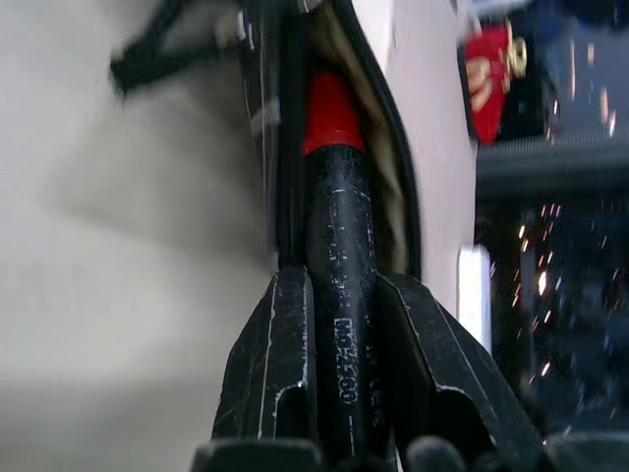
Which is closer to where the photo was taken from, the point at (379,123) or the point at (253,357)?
Comparing the point at (379,123) with the point at (253,357), the nearer to the camera is the point at (253,357).
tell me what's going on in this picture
a black gripper has a black marker-like object with a red end between its fingers, pointing into what looks like an open pouch with a dark edge. there's a pale surface on the left, and on the right a dark, shiny area with small bright lights and something red near the top.
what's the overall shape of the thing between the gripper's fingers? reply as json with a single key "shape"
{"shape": "cylinder"}
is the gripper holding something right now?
yes, it is
